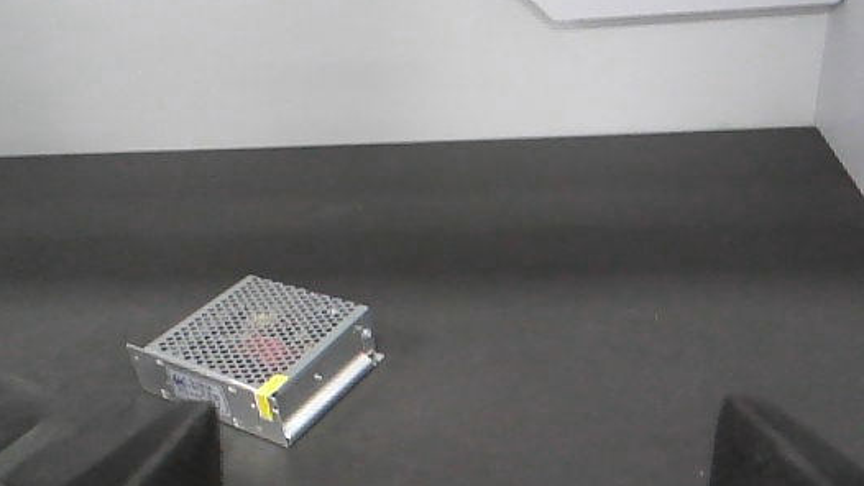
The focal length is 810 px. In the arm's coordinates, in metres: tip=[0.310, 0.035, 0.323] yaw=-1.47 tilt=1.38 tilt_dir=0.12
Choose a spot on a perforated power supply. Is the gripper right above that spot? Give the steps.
Perforated power supply: pixel (258, 355)
Where the gripper would land: below the image
Gap right in the image ≈ -0.144 m
Gap up in the image ≈ 0.312 m
Image right, in the arm's axes = (cos(yaw), sin(yaw)) = (cos(-1.47), sin(-1.47)) = (0.101, -0.995)
Image up, in the arm's axes = (-sin(yaw), cos(yaw)) = (0.995, 0.101)
Move = gap right · image right + gap up · image up = -0.144 · (0.101, -0.995) + 0.312 · (0.995, 0.101) = (0.296, 0.175) m
Goal = tip + move = (0.310, 0.035) + (0.296, 0.175) = (0.606, 0.210) m
Length of the move = √(0.296² + 0.175²) = 0.344 m
Lined up (within 0.02 m)? 0.344 ≥ 0.02, so no
